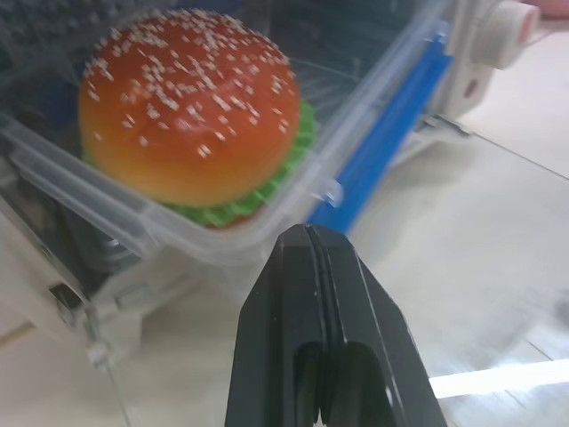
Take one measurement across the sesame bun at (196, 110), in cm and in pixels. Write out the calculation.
Physical span ≈ 8.9 cm
Opposite edges: (95, 57), (285, 157)
Span in pixels = √((285 − 95)² + (157 − 57)²) = 215 px
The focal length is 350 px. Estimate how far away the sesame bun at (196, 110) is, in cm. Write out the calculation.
Distance = focal length × physical span / span in pixels = 350 × 8.9 / 215 = 14.5 cm
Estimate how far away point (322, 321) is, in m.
0.061
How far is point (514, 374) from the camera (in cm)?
16.0
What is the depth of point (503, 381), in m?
0.158
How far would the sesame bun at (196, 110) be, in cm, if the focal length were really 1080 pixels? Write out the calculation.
Distance = focal length × physical span / span in pixels = 1080 × 8.9 / 215 = 44.7 cm
